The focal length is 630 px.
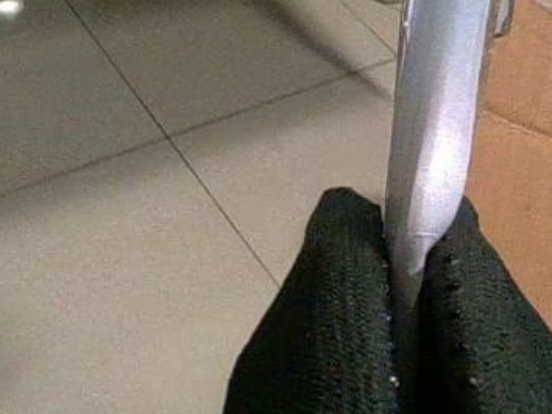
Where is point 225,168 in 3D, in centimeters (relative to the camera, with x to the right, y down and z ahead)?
(-7.9, -6.3, 102.6)

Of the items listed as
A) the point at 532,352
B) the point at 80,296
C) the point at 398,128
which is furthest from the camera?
the point at 80,296

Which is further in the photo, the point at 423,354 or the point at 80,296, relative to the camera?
the point at 80,296

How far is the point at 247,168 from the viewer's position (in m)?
1.03

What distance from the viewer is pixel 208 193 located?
0.99 metres

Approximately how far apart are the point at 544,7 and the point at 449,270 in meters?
0.11

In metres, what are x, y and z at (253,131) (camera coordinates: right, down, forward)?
(-0.037, -0.131, 1.083)

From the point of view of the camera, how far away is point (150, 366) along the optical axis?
827mm

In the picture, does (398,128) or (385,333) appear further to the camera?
(398,128)

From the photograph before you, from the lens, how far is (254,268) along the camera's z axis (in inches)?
36.77

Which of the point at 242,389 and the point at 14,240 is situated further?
the point at 14,240

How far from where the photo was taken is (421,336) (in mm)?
69

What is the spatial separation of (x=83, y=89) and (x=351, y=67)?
0.50 metres

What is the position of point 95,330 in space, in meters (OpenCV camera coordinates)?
(-0.226, 0.155, 0.842)

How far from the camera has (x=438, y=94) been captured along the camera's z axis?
0.08 m

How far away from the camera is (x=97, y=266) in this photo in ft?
2.93

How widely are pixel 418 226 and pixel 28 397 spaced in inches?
31.51

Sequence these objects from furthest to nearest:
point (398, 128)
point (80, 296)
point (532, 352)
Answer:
point (80, 296)
point (398, 128)
point (532, 352)

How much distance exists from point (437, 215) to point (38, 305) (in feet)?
2.77

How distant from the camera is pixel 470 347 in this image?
6.1 centimetres

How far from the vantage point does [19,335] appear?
0.82 m
